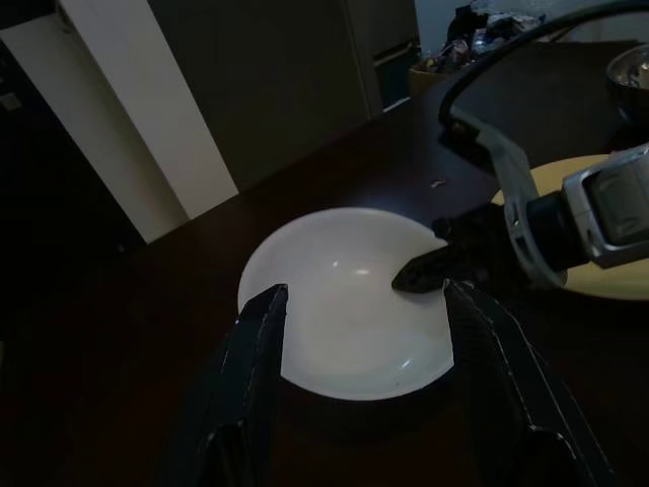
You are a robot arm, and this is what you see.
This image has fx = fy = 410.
1. Compute the norm of the vector from the spot at pixel (341, 266) to the plate seen at (349, 305). Answer in a sentence.
They're about 3.8 centimetres apart.
2. Could you estimate how much farther the spot at pixel (67, 23) is from the camera than the spot at pixel (341, 266)? Tell me briefly.
42.7 centimetres.
3. Say how far the spot at pixel (412, 284) is from the spot at pixel (67, 23). Tell me briefly.
Approximately 86.3 centimetres.
4. Which has the larger distance to the camera, the spot at pixel (271, 273) or the spot at pixel (263, 464)? Answer in a sentence.
The farther one is the spot at pixel (271, 273).
5. distance from camera to the plate seen at (349, 305)? Tell me briefly.
Close to 33.8 centimetres.
